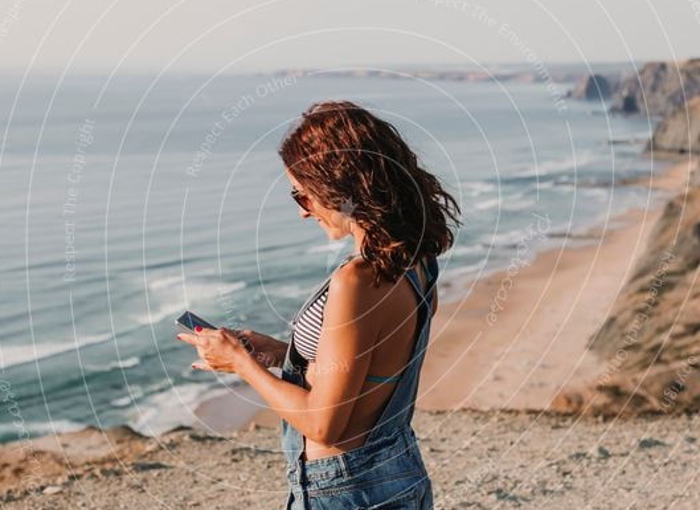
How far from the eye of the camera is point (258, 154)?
2788 cm

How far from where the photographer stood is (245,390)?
12904mm

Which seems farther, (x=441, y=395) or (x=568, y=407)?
(x=441, y=395)

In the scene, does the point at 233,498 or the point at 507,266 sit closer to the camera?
the point at 233,498

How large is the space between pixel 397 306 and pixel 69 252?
18135 mm

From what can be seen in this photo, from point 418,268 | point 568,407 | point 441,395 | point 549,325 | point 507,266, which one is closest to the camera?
point 418,268

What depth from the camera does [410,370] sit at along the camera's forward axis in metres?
3.15

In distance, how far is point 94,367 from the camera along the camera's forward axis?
15.5 metres

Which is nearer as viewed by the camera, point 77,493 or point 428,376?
point 77,493

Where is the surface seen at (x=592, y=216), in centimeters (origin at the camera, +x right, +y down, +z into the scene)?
(526, -83, 2366)

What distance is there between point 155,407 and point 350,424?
10.6 metres

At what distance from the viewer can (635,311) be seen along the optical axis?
1203 centimetres

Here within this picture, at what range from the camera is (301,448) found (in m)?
3.23

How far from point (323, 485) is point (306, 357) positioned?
397 millimetres

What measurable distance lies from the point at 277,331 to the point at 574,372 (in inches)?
179

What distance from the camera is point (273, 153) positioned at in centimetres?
2712

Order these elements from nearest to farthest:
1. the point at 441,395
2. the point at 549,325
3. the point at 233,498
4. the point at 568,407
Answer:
the point at 233,498
the point at 568,407
the point at 441,395
the point at 549,325

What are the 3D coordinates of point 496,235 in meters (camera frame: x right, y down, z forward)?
(2.89, -0.39, 21.40)

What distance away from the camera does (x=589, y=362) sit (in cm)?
1216

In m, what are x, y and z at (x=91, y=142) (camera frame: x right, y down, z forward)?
(-6.41, -2.79, 26.94)

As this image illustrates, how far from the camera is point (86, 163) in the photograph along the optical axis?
25.2m

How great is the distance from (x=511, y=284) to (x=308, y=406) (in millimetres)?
15403

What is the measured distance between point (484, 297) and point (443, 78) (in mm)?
18527
